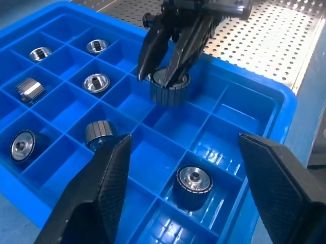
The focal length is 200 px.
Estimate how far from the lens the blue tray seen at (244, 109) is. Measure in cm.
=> 24.6 cm
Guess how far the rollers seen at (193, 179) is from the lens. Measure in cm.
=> 18.6 cm
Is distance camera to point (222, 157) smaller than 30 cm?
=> yes
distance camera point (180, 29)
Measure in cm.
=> 19.0 cm
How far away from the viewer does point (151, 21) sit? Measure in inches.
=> 7.7 in
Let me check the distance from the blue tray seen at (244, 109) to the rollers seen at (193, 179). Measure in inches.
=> 4.6 in
